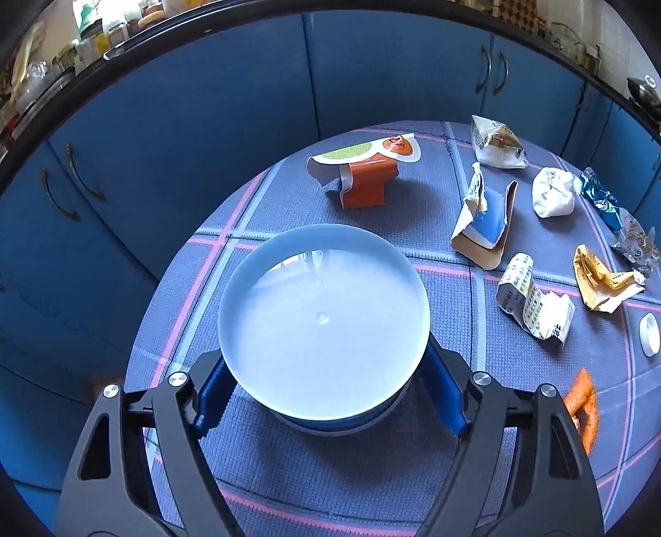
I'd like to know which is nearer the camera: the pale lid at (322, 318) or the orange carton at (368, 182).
pale lid
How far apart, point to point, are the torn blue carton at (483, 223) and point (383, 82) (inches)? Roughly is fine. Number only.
12
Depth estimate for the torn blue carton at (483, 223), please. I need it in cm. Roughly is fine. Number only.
15
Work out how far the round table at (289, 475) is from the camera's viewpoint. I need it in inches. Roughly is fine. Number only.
3
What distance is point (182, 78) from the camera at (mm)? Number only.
201
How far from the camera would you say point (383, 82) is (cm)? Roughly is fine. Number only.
31
